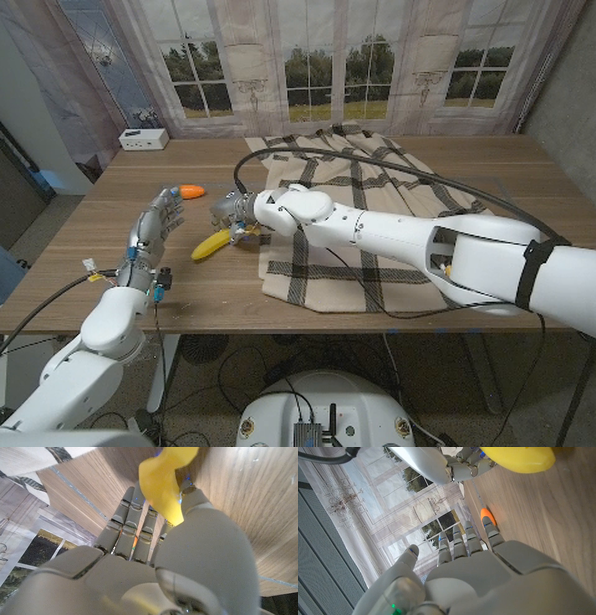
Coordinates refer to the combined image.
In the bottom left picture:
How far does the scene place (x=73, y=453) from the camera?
118 millimetres

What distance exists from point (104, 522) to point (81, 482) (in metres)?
0.09

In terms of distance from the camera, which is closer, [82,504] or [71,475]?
[71,475]

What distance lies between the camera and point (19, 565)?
358 mm

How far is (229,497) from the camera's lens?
0.10 m

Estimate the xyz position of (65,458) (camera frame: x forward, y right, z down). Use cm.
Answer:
(12.8, -9.6, -7.6)

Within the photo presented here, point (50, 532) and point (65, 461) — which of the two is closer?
point (65, 461)

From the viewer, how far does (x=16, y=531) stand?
353 millimetres

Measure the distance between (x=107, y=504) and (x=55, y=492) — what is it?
0.380 ft

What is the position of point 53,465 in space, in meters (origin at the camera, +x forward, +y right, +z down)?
(0.144, -0.123, -0.078)

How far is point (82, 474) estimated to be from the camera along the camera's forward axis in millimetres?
139

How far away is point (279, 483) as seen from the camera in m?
0.08

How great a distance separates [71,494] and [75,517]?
0.09m

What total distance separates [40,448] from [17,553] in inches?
16.19

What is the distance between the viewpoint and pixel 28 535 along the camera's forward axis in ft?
1.24

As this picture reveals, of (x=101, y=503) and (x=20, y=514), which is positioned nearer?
(x=101, y=503)

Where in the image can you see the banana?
[167, 475]

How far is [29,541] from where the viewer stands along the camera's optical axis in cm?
37.9
